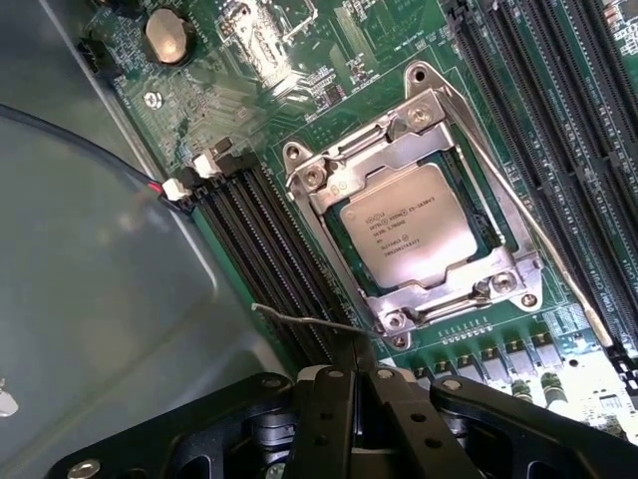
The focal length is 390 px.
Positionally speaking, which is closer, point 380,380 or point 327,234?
point 380,380

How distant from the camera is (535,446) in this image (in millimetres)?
79

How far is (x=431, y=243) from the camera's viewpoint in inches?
5.93

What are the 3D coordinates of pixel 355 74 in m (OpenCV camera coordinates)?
(0.014, -0.064, 0.147)

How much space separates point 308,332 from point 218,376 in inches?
1.79

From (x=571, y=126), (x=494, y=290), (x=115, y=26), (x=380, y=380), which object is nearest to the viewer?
(x=380, y=380)

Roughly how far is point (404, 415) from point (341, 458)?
20mm

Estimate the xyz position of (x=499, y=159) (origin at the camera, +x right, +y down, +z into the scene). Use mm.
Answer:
(64, -30, 139)

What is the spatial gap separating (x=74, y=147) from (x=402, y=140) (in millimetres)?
128

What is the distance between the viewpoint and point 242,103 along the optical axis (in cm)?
16.4

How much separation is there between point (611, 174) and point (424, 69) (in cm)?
7.2

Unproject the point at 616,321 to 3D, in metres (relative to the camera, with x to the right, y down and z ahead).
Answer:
(0.110, 0.029, 0.143)

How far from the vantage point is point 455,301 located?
0.159m

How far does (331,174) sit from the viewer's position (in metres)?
0.157

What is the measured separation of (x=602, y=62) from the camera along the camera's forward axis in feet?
0.395

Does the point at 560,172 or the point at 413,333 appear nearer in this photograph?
the point at 560,172

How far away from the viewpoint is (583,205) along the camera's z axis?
0.440 ft

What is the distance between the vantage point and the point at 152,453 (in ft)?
0.244

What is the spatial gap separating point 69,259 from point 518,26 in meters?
0.168

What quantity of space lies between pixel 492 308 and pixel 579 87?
0.279 ft

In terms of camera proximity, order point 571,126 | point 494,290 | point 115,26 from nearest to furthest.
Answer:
1. point 571,126
2. point 494,290
3. point 115,26

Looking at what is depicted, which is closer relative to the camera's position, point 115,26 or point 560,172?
point 560,172

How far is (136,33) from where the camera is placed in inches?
6.67
